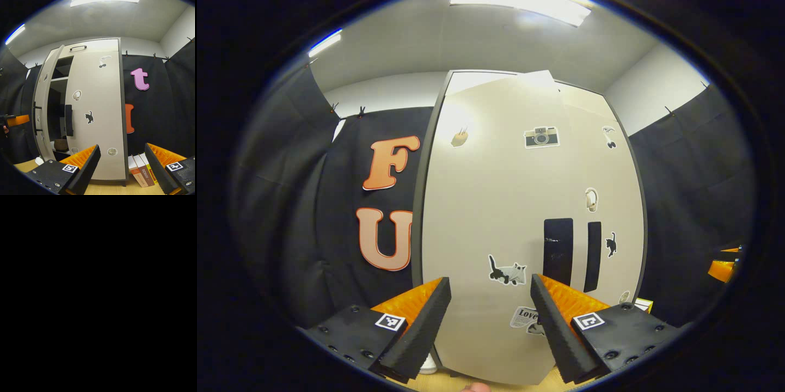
- So how far is the shoe cabinet at pixel (97, 46) from point (170, 84)?
- Measured in 3D, the distance from the shoe cabinet at pixel (97, 46) to point (170, 84) is 83.5 centimeters.
- Tell me if point (154, 120) is farther away than the shoe cabinet at pixel (97, 46). Return a boolean.
- true
- Depth of point (141, 99) from the viewer?
- From the lens, point (141, 99) is about 82.1 centimeters away.
- What distance is point (79, 45) from the camera at?
- The range from the camera to point (79, 45) is 52.0 centimeters.
- what is distance of point (170, 84) to the camera
- Seen from the camera, point (170, 84) lies at a depth of 74.8 centimeters.
